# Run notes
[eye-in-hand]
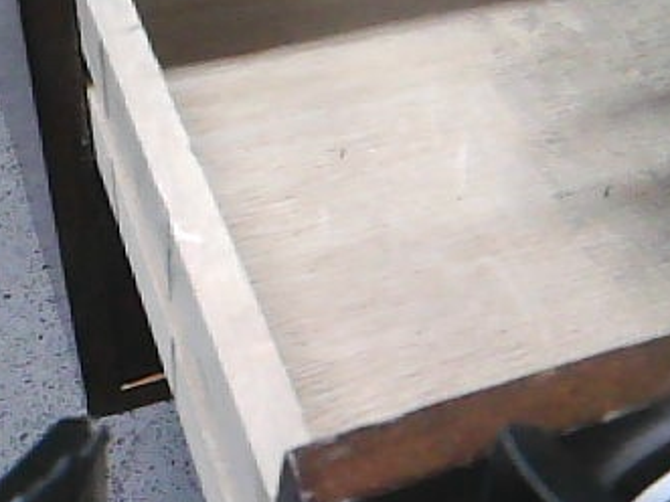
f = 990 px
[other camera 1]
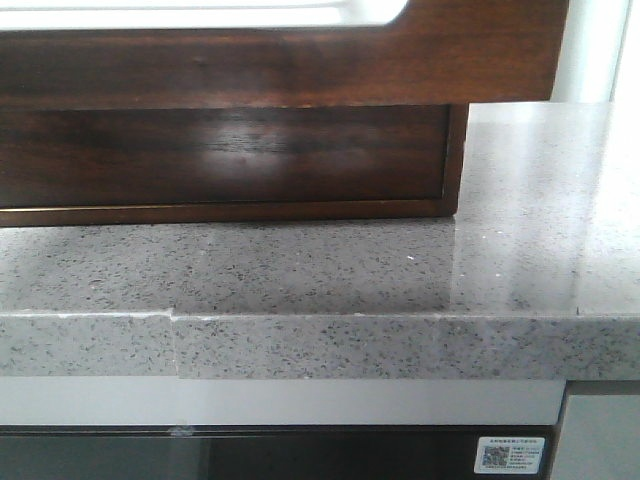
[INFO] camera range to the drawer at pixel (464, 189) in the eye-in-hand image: 10.3 inches.
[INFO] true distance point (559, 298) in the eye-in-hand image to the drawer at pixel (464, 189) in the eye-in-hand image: 1.5 inches.
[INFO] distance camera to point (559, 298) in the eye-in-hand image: 9.5 inches.
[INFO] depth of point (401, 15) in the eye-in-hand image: 11.9 inches.
